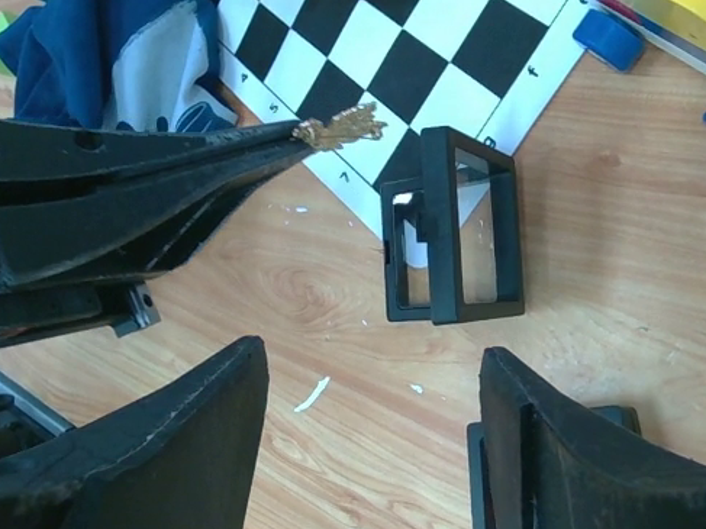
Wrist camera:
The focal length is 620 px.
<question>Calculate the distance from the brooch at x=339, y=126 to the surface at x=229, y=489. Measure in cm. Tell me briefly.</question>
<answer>Looks like 16.1 cm.</answer>
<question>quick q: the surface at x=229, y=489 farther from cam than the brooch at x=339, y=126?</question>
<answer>no</answer>
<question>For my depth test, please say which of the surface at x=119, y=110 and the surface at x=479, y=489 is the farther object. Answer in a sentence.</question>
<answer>The surface at x=119, y=110 sits farther back.</answer>
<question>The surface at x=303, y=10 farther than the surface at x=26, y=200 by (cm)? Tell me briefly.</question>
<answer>17.7 cm, approximately.</answer>
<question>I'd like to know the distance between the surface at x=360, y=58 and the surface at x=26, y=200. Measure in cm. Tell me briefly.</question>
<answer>approx 20.2 cm</answer>
